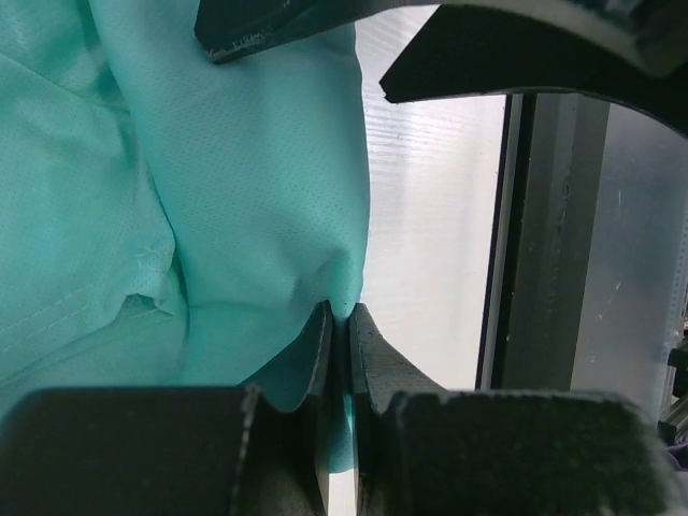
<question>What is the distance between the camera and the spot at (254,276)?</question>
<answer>About 15.3 cm.</answer>
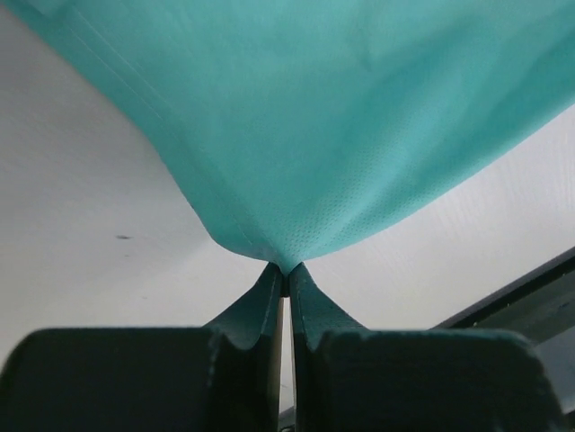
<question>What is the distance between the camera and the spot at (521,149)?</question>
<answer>About 21.8 cm.</answer>
